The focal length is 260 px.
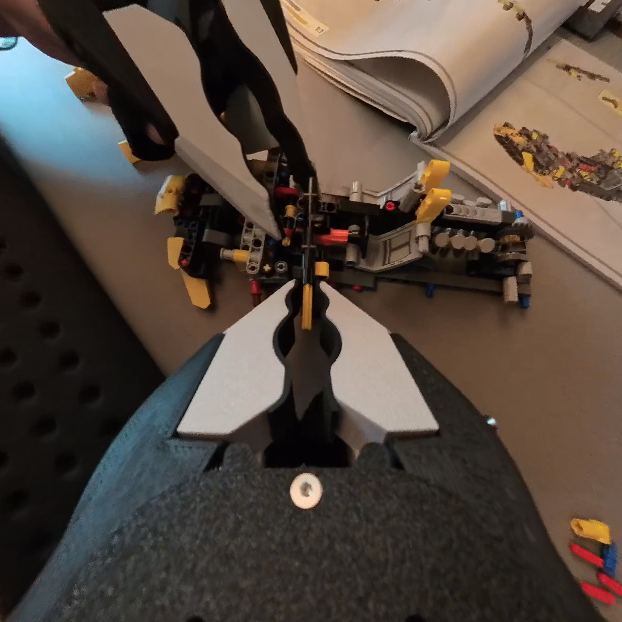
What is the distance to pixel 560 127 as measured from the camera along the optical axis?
0.702ft

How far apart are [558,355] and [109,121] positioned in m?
0.365

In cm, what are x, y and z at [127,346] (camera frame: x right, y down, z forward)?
(-10.5, 2.0, 14.9)

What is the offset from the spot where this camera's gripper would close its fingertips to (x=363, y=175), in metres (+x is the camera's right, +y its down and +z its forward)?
(0.041, -0.089, 0.047)

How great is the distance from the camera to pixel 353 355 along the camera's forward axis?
86 mm

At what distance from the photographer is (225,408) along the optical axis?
0.228ft

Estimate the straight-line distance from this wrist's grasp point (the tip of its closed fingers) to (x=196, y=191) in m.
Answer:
0.091

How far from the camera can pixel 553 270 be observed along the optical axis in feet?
0.604

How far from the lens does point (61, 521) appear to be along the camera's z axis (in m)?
0.118

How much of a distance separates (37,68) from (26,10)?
15.9 cm

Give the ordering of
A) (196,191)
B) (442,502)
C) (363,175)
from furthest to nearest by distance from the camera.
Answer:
(363,175) → (196,191) → (442,502)

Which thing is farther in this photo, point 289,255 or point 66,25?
point 289,255

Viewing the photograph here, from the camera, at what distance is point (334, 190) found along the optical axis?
0.194m

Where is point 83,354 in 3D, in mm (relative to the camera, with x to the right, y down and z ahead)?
(-121, 23, 138)

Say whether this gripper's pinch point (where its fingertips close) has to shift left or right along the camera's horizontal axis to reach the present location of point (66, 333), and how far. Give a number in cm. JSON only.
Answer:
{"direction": "left", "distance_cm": 13.1}

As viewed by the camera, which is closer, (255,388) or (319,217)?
(255,388)

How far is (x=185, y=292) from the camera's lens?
0.170 m

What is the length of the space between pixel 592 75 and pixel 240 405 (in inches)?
15.38

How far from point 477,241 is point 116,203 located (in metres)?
0.238

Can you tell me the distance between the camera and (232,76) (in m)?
0.137

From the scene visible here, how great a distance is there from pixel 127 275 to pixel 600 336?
315 mm

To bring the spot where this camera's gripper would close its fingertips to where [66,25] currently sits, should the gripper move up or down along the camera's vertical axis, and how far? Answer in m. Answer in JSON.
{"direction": "up", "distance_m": 0.080}

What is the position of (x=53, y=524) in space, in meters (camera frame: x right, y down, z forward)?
(-0.116, 0.096, 0.117)

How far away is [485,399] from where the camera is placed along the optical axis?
0.160 m

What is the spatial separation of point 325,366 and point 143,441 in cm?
11.1

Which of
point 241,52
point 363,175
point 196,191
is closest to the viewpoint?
point 241,52

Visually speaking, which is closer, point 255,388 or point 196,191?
point 255,388
